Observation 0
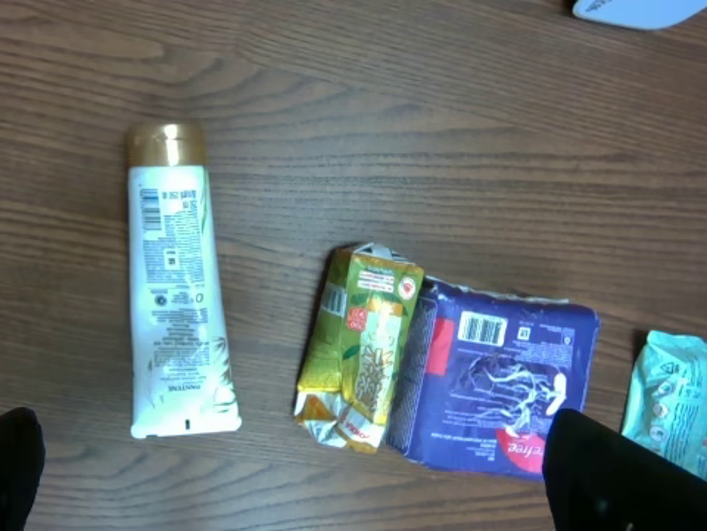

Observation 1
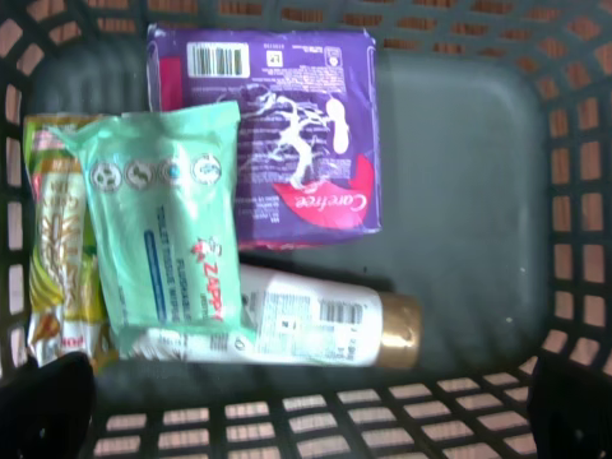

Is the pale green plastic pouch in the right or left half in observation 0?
right
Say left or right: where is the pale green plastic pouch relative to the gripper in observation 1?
left
